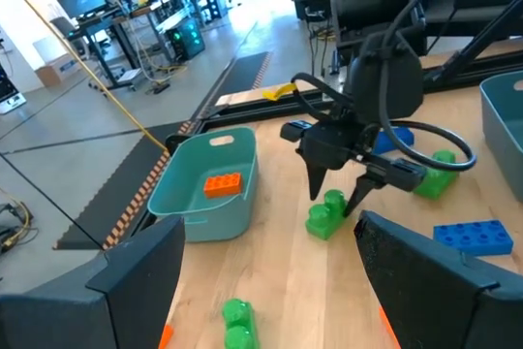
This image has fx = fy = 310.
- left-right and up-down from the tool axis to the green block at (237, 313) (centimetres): left 1.5, down 19.1
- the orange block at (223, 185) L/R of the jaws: left
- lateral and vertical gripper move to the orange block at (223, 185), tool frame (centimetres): left 4.4, down 14.3
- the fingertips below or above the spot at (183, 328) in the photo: above
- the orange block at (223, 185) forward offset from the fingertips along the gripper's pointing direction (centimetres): 40.9
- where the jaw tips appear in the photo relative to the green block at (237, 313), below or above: above
